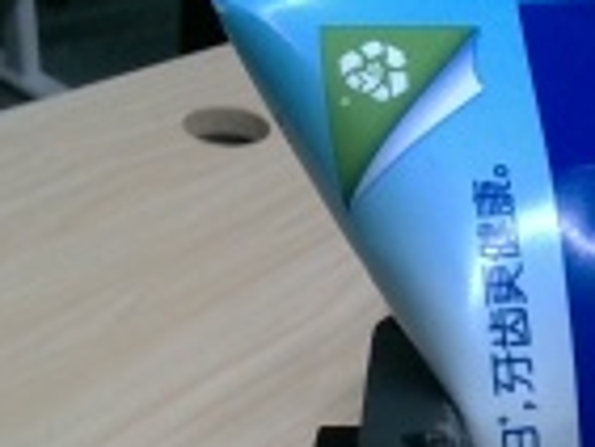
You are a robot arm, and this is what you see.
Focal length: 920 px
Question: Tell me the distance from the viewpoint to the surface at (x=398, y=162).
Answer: 8.3 centimetres

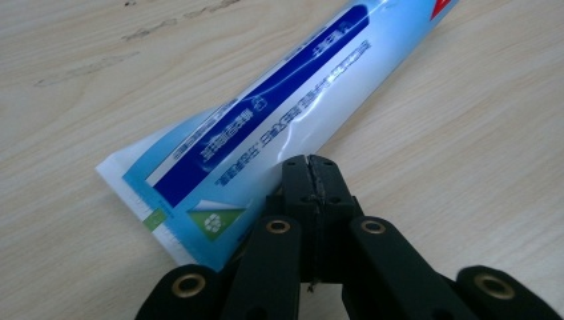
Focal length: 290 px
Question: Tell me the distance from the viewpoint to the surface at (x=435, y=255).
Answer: 11.4 centimetres

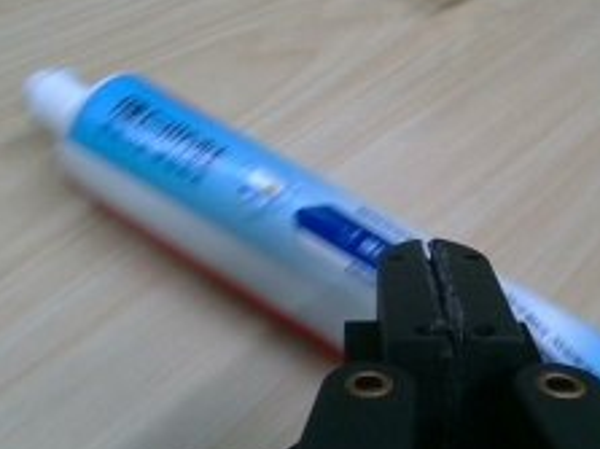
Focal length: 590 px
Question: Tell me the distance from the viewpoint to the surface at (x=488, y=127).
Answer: 21.9 centimetres

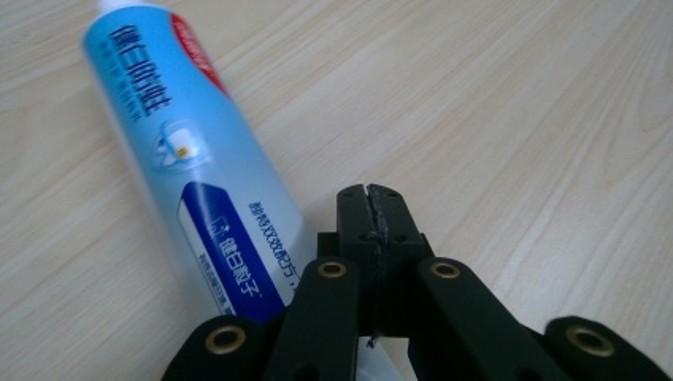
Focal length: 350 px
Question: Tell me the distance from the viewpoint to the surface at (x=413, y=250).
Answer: 7.8 centimetres

